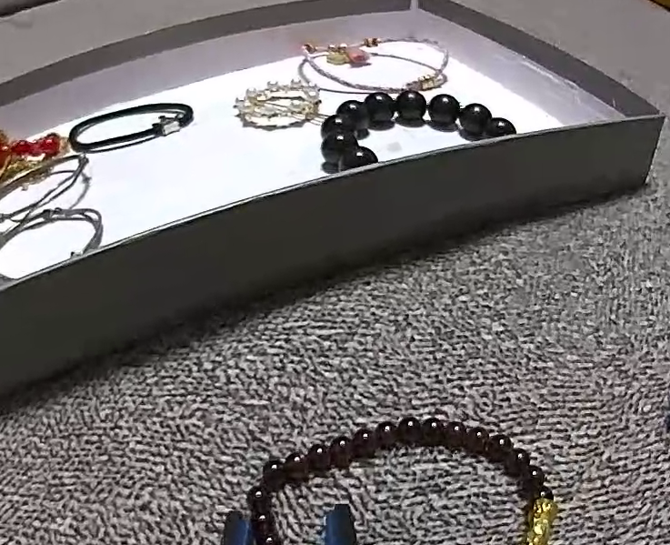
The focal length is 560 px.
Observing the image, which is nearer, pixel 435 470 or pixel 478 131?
pixel 435 470

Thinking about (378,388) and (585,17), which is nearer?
(378,388)

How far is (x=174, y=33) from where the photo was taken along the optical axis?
278mm

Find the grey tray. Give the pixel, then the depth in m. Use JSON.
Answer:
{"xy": [254, 263], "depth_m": 0.150}

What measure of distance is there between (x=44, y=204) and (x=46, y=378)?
10.1 centimetres

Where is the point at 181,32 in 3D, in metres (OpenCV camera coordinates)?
(-0.079, -0.135, 0.280)

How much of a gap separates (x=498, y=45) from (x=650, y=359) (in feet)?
0.677

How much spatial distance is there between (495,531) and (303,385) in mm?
59

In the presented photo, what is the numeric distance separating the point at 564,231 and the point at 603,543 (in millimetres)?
115

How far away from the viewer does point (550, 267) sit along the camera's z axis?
0.566ft

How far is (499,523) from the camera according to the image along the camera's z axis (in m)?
0.108

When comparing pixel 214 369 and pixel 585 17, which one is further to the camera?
pixel 585 17

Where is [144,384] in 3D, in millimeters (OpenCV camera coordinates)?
(-50, 28, 137)

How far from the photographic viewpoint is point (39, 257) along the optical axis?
0.182 meters

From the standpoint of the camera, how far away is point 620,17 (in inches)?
20.04

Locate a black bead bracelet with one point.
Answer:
[418, 109]

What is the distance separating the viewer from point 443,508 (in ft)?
0.365

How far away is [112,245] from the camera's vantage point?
0.126 meters

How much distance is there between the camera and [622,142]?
19.6cm

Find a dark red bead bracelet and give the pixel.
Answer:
(400,428)
